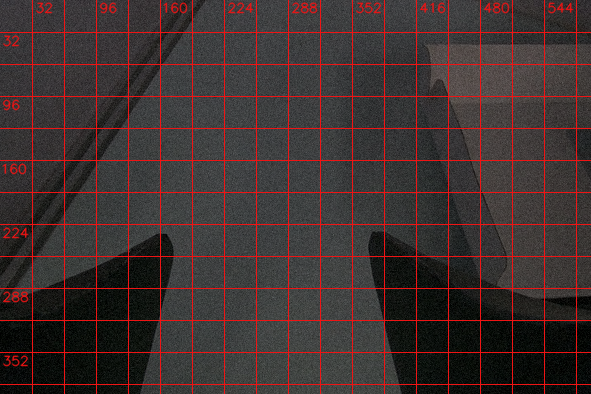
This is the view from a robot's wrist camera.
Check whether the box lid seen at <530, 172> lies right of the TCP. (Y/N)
Y
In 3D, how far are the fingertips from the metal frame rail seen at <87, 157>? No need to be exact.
331 millimetres
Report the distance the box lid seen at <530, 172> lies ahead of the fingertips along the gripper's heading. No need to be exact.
154 millimetres
